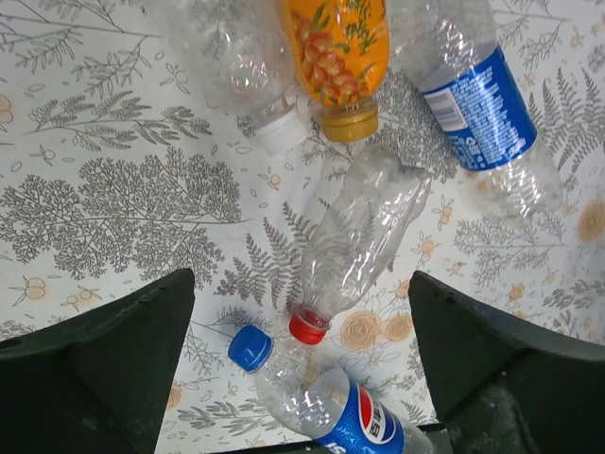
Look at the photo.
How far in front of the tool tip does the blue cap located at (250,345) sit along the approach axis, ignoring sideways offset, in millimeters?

27 mm

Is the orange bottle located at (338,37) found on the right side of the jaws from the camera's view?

Yes

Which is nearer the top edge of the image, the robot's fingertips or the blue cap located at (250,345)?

The robot's fingertips

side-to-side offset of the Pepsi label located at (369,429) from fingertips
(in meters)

Right by 0.05 m

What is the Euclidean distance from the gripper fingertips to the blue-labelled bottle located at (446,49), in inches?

8 in

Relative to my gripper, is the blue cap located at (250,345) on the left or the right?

Left

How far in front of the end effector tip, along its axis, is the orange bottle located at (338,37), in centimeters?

14 cm

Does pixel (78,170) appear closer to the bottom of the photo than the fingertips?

No

